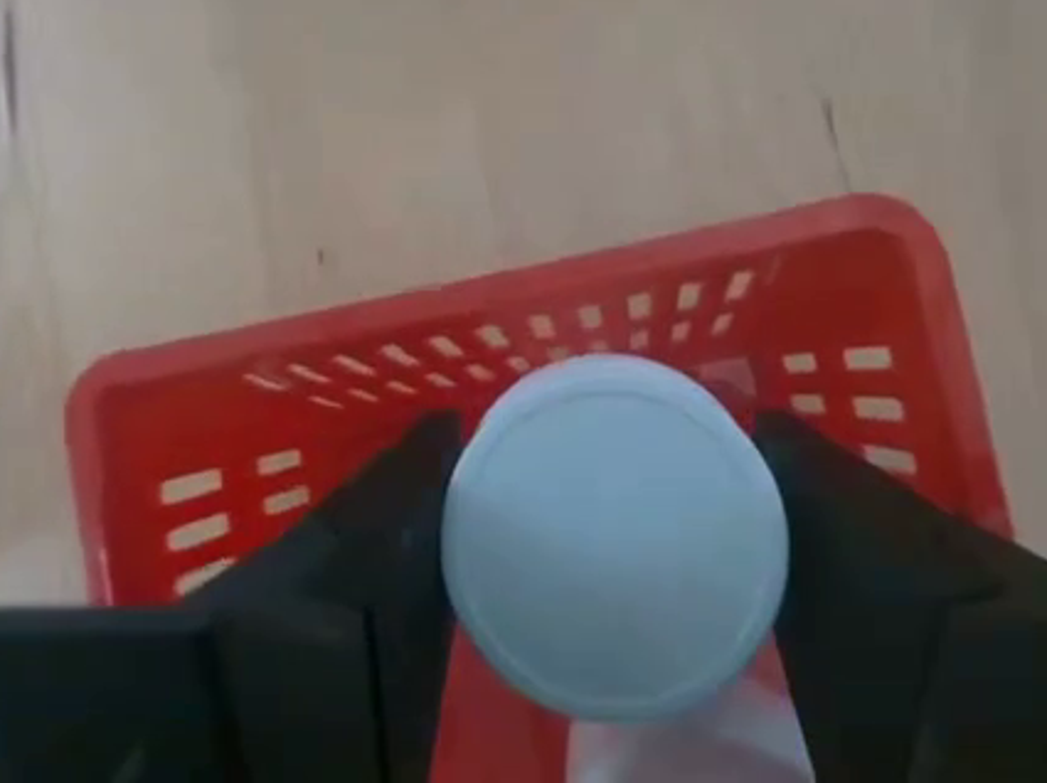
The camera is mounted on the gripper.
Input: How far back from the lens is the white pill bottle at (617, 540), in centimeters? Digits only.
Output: 6.9
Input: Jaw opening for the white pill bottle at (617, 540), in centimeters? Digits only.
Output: 3.0
